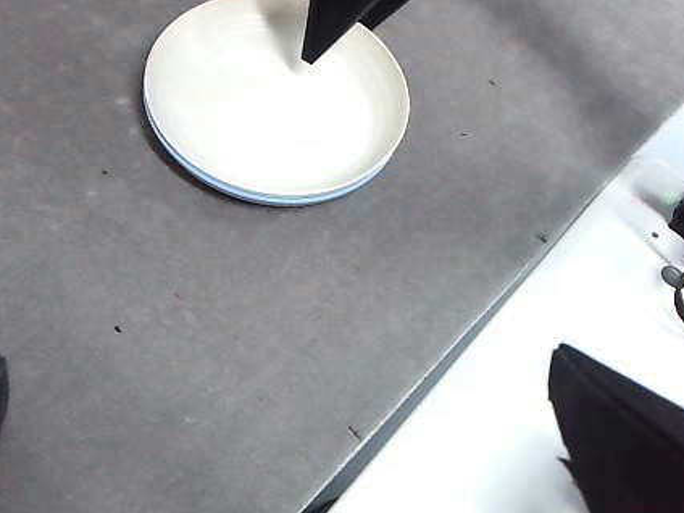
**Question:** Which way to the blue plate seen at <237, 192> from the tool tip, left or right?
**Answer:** Left, as far as I can tell.

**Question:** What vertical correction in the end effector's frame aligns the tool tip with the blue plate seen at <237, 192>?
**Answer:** Move the gripper 10.8 cm down.

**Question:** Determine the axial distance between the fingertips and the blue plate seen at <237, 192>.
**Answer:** 37.3 cm.

